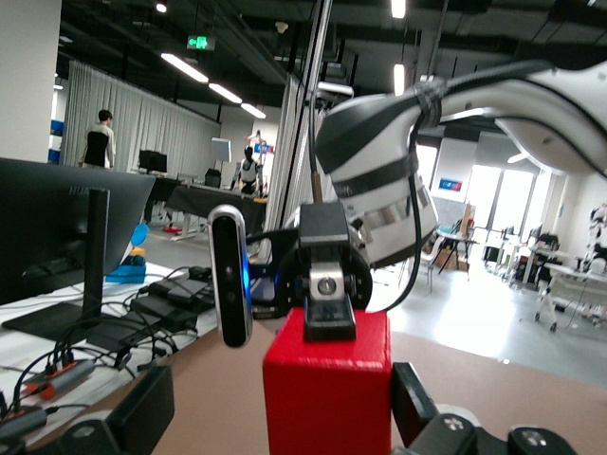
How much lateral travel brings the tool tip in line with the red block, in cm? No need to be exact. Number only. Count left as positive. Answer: -2
